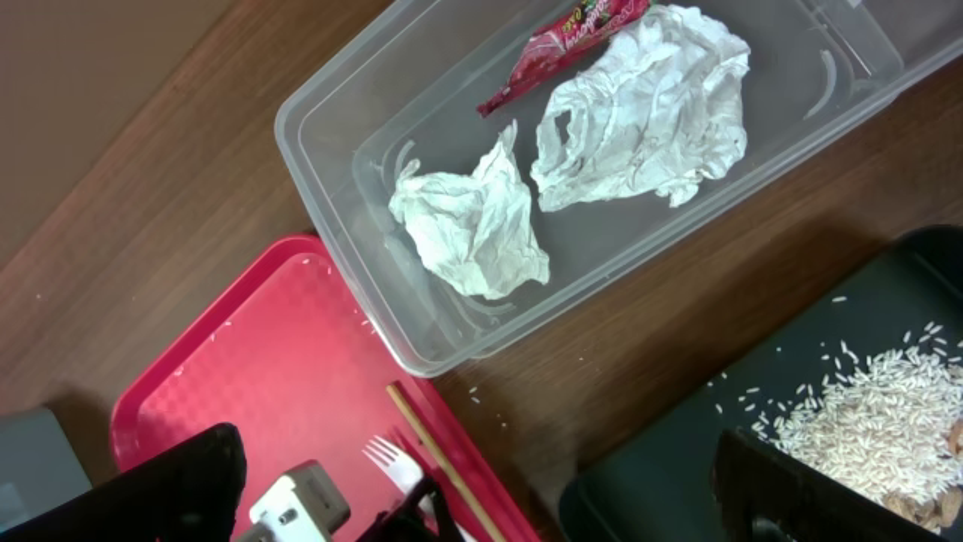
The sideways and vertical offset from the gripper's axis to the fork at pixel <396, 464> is 2 in to the left and 8 in down.
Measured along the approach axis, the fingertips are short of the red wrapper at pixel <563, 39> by 11 in.
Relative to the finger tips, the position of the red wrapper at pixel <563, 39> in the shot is higher.
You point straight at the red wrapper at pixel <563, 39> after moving 2 in to the right and 3 in up.
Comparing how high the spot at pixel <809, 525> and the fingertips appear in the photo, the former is lower.
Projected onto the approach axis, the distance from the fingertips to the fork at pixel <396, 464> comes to 8 in.
